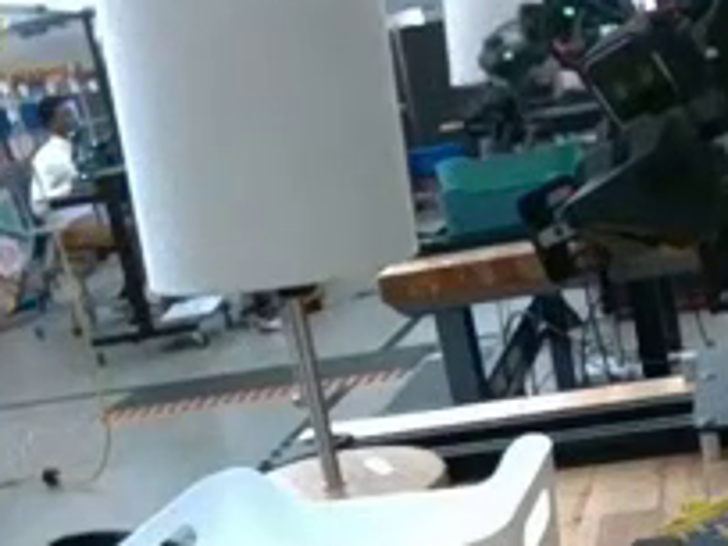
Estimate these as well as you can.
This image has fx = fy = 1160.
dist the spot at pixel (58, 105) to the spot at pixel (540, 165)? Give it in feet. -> 12.8
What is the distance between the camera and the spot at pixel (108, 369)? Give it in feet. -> 19.9
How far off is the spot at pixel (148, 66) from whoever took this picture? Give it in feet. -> 2.1
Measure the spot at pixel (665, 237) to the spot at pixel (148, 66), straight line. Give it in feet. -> 0.9
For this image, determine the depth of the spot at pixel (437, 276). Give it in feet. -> 6.2
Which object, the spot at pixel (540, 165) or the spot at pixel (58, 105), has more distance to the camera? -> spot at pixel (58, 105)
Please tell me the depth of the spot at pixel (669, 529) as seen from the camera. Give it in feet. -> 2.0
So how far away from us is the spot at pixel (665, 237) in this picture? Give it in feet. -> 1.8
